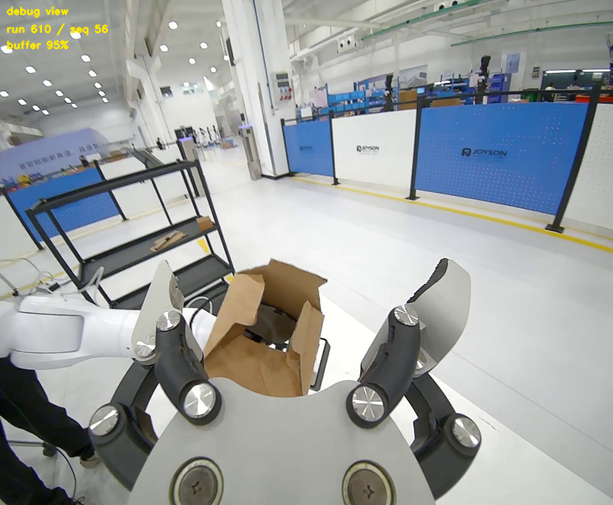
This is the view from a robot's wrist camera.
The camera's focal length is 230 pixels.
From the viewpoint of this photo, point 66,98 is 4.31 meters away.
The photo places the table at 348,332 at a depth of 0.61 meters.
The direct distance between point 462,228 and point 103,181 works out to 2.68 meters.
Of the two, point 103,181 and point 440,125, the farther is point 440,125.
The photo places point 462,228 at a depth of 2.02 meters.
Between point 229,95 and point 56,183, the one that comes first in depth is point 56,183.
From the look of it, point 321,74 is 5.06 meters from the camera.
